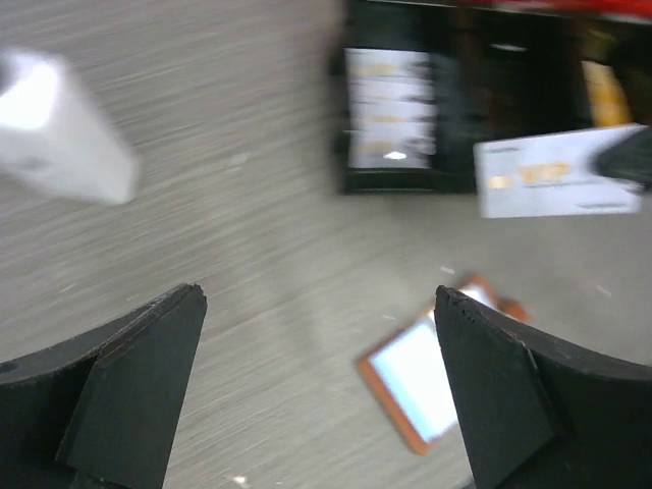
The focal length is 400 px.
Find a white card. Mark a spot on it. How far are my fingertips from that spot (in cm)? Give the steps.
Where the fingertips would meet: pixel (318, 295), depth ≈ 14.9 cm
White card: pixel (531, 177), depth ≈ 24.6 cm
Forward = object depth - fingertip depth = 24.6 - 14.9 = 9.7 cm
Right of the fingertips ≈ 13.0 cm
Down from the fingertips ≈ -6.1 cm
Distance = sqrt(forward^2 + right^2 + down^2) = sqrt(9.7^2 + 13.0^2 + (-6.1)^2) = 17.3 cm
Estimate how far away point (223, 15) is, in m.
0.425
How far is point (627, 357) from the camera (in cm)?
43.1
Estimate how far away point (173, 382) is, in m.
0.120
